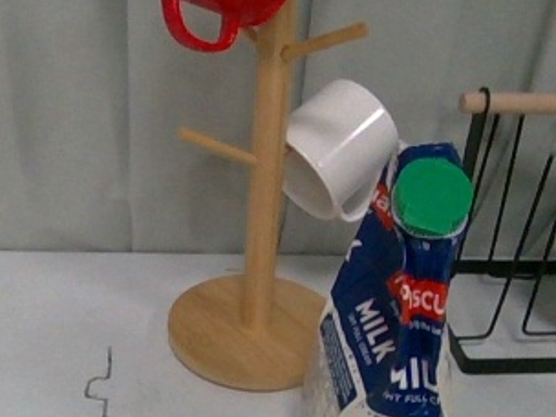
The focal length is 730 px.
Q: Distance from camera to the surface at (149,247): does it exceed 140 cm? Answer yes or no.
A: No
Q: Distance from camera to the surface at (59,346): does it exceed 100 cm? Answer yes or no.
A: No
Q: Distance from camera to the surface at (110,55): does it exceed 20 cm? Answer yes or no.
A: Yes
